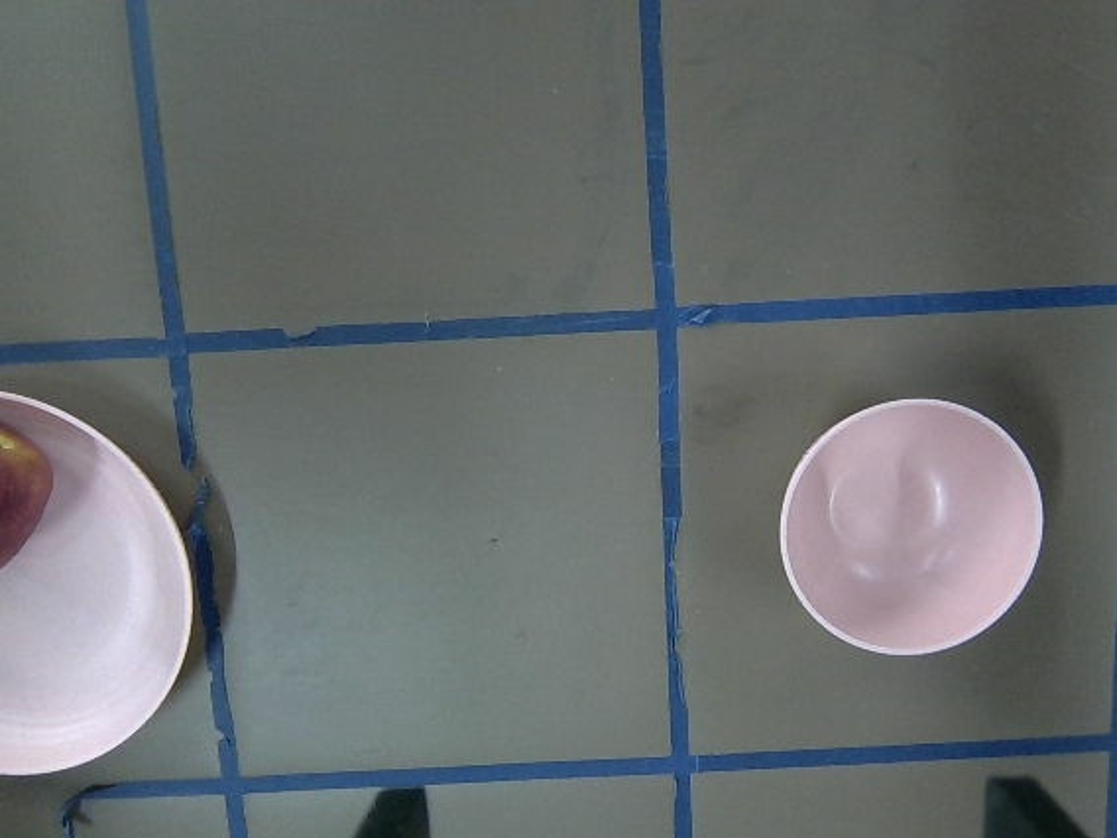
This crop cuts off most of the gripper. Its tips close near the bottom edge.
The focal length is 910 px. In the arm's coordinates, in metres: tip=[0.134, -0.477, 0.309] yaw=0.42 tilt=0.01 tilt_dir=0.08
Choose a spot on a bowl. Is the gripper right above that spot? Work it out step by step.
Bowl: at (911, 506)
Where the gripper would land: (656, 524)
Gap right in the image: about 0.128 m
Gap up in the image: about 0.007 m
Image right, in the arm's axes = (cos(yaw), sin(yaw)) = (cos(0.42), sin(0.42)) = (0.913, 0.408)
Image up, in the arm's axes = (-sin(yaw), cos(yaw)) = (-0.408, 0.913)
Move = gap right * image right + gap up * image up = 0.128 * (0.913, 0.408) + 0.007 * (-0.408, 0.913) = (0.114, 0.059) m
Target = tip + move = (0.134, -0.477) + (0.114, 0.059) = (0.248, -0.418) m
Distance to move = sqrt(0.114^2 + 0.059^2) = 0.128 m
Lined up (within 0.02 m)? 0.128 >= 0.02, so no
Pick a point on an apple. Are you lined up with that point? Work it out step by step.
Apple: at (24, 463)
Where the gripper would land: (656, 524)
Gap right in the image: about -0.291 m
Gap up in the image: about 0.042 m
Image right, in the arm's axes = (cos(yaw), sin(yaw)) = (cos(0.42), sin(0.42)) = (0.913, 0.408)
Image up, in the arm's axes = (-sin(yaw), cos(yaw)) = (-0.408, 0.913)
Move = gap right * image right + gap up * image up = -0.291 * (0.913, 0.408) + 0.042 * (-0.408, 0.913) = (-0.283, -0.080) m
Target = tip + move = (0.134, -0.477) + (-0.283, -0.080) = (-0.149, -0.557) m
Distance to move = sqrt((-0.283)^2 + (-0.080)^2) = 0.294 m
Lined up (within 0.02 m)? 0.294 >= 0.02, so no
